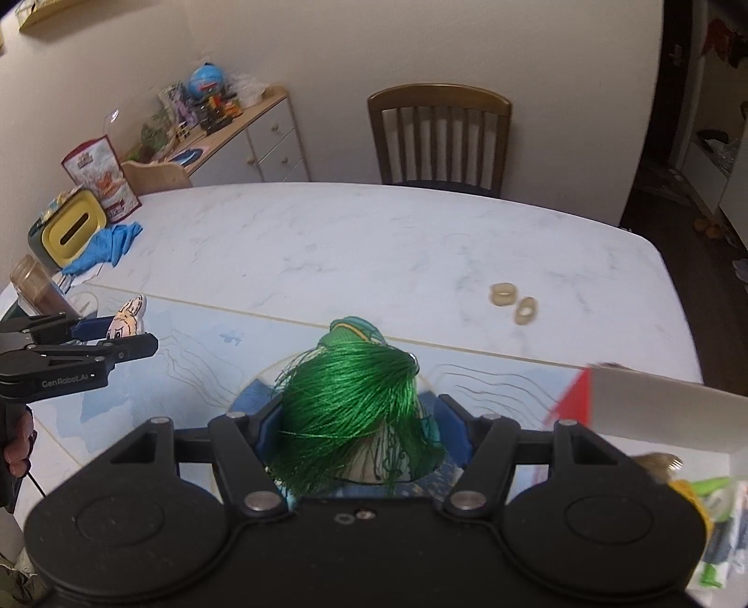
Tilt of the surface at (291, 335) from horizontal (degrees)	0
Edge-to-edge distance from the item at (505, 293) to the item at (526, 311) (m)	0.011
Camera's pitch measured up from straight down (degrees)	40
